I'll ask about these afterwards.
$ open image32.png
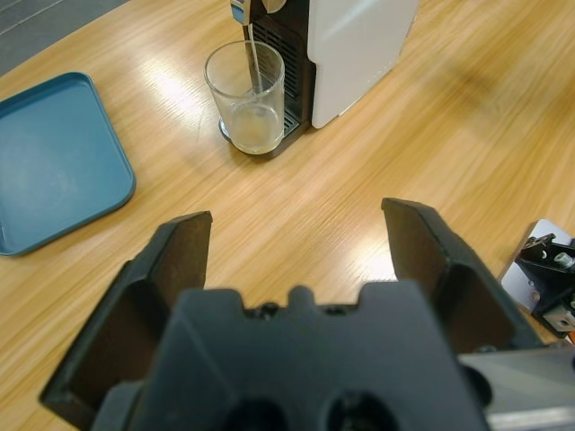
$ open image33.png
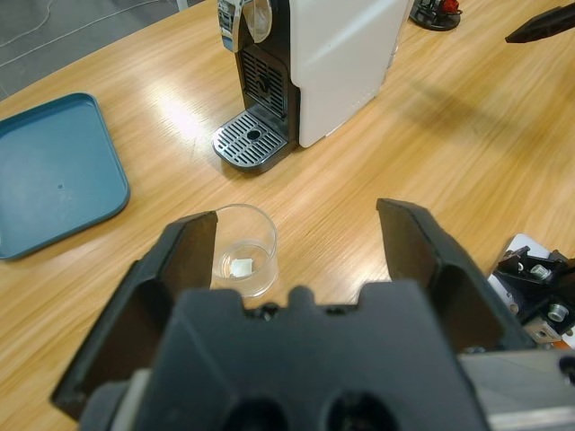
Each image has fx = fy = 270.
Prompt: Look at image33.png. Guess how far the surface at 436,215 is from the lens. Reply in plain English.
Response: 33.2 cm.

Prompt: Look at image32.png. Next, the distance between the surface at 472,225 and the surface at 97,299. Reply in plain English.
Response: About 41.7 cm, straight-line.

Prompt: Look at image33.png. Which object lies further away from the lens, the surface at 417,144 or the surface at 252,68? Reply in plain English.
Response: the surface at 417,144

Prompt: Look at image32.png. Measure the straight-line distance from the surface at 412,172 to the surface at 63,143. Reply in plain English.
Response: ~44.0 cm

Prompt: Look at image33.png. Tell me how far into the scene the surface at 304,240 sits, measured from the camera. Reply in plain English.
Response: It's 31.5 cm away.

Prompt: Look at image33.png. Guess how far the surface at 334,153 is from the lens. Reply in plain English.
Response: Its depth is about 37.1 cm.

